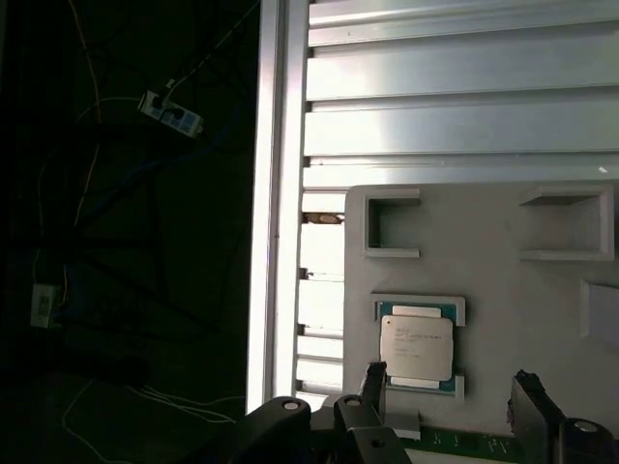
Question: What's the depth of the surface at (131, 85) in this frame?
A: 1.22 metres
B: 1.89 metres
C: 0.79 metres
D: 0.51 metres
Answer: A: 1.22 metres

Question: please estimate depth for the surface at (92, 435)
A: 0.86 metres
B: 0.59 metres
C: 1.24 metres
Answer: C: 1.24 metres

Question: Please tell me the depth of the surface at (123, 123) as seen from the camera.
A: 2.30 metres
B: 0.65 metres
C: 0.35 metres
D: 1.22 metres
Answer: D: 1.22 metres

Question: depth from camera for the surface at (144, 295)
A: 0.55 metres
B: 1.19 metres
Answer: B: 1.19 metres

